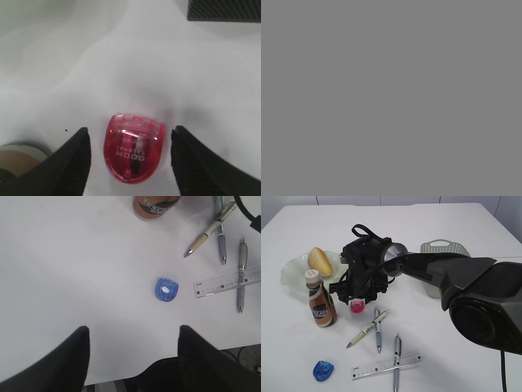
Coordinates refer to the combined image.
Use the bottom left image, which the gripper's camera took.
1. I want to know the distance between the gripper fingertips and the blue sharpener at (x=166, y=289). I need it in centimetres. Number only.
24
